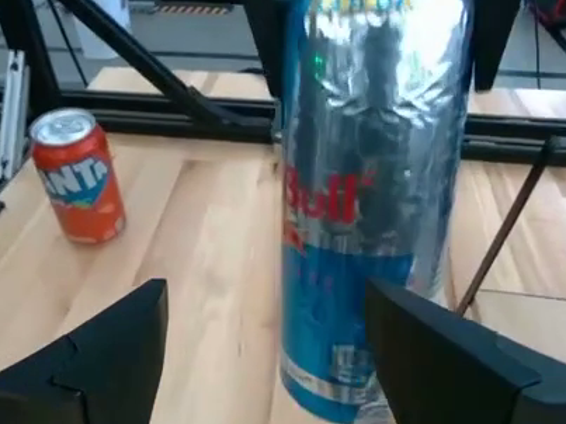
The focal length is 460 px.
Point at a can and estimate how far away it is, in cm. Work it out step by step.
Pixel: (371, 201)
Opposite edges: (283, 184), (452, 202)
Apparent span = sqrt((452 - 283)^2 + (202 - 184)^2) = 170 px
Physical span: about 4.9 cm
Depth = focal length * physical span / apparent span = 460 * 4.9 / 170 = 13.3 cm
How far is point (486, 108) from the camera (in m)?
0.594
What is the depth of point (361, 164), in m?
0.121
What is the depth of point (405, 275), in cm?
13.0
